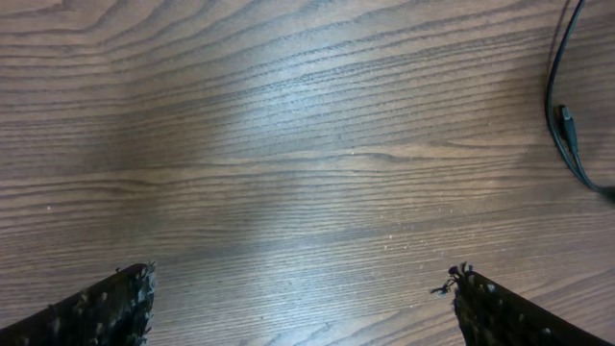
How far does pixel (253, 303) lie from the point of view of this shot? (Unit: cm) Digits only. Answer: 27.2
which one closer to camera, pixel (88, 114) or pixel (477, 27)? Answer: pixel (88, 114)
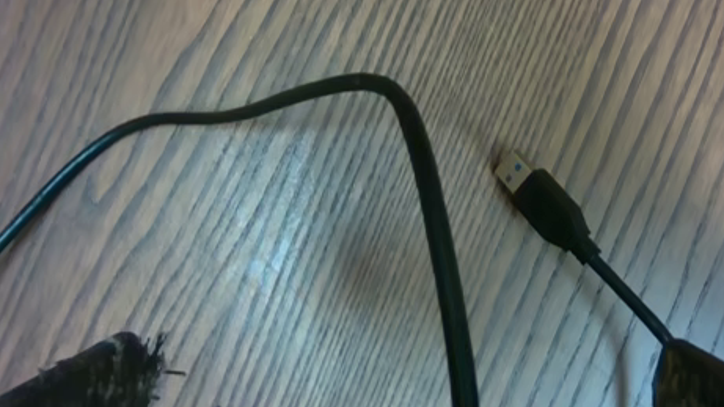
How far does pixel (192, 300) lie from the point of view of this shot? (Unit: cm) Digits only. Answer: 21.1
